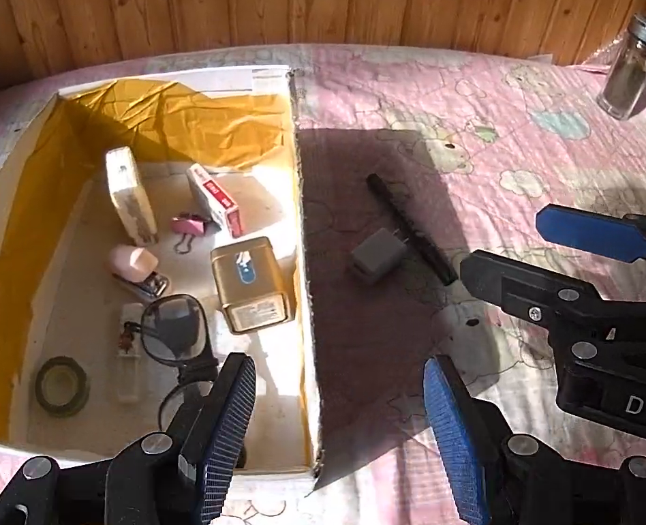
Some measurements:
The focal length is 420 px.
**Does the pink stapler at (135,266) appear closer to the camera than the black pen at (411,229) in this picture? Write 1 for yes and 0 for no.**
1

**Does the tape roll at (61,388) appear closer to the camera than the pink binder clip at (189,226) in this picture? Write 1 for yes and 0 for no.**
1

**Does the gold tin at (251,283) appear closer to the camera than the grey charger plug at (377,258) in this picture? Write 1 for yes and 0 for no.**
1

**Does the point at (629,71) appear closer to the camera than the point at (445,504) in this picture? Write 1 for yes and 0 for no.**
0

